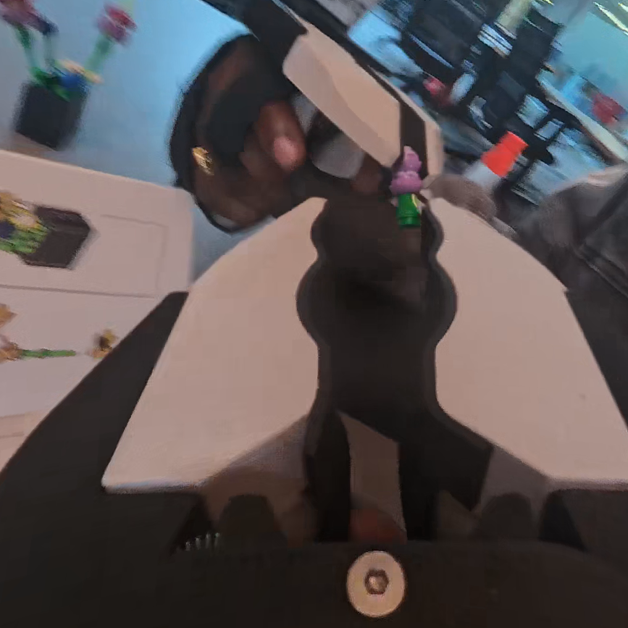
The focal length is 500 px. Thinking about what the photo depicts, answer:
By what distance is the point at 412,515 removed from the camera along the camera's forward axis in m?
0.263

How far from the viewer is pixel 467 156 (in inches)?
129.04

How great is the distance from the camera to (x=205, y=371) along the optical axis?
0.272 feet

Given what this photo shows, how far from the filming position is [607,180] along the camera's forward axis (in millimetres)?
350

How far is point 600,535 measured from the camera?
2.25 inches

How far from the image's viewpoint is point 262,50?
18.0 cm

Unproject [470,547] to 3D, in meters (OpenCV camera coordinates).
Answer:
(0.017, 0.024, 0.055)

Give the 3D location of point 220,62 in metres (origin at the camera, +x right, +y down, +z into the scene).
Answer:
(-0.037, -0.104, 0.196)

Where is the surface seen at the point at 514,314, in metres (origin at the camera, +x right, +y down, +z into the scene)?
(0.036, -0.001, 0.085)

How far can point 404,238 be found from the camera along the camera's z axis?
0.681ft

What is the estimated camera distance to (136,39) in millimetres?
473

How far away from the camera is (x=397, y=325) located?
33.7 cm
